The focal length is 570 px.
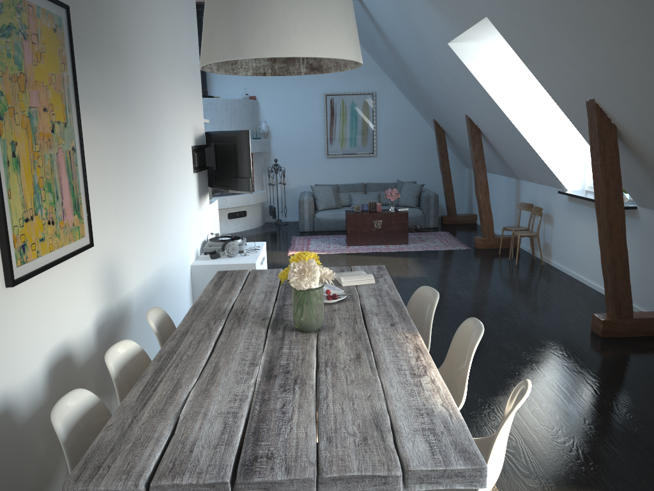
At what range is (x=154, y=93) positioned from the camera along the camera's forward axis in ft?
14.0

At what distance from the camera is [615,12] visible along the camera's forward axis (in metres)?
3.19

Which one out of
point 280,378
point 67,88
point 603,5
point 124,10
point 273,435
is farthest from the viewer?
point 124,10

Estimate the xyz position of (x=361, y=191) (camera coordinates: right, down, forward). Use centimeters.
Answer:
(62, -99, 1035)

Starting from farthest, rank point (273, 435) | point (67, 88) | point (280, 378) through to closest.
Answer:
point (67, 88), point (280, 378), point (273, 435)

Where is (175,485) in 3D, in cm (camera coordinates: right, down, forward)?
(-40, 63, 149)

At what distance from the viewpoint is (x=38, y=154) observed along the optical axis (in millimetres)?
2394

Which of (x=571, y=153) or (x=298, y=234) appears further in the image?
(x=298, y=234)

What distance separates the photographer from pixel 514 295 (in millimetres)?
5776

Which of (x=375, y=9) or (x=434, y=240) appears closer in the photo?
(x=375, y=9)

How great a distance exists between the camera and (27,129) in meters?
2.31

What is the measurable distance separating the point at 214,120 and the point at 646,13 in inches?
297

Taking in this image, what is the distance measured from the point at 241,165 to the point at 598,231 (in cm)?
331

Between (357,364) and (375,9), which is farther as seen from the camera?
(375,9)

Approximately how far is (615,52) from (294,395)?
2966mm

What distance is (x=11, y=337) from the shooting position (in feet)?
7.20

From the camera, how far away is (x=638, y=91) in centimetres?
360

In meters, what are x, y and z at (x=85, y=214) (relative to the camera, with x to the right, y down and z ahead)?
(-1.22, -0.16, 2.87)

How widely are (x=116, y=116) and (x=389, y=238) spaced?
5.56 metres

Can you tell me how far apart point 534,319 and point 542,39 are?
2.34 meters

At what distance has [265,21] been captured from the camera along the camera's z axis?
210cm

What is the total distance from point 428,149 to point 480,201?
3189 mm

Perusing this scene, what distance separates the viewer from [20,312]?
2.26 m
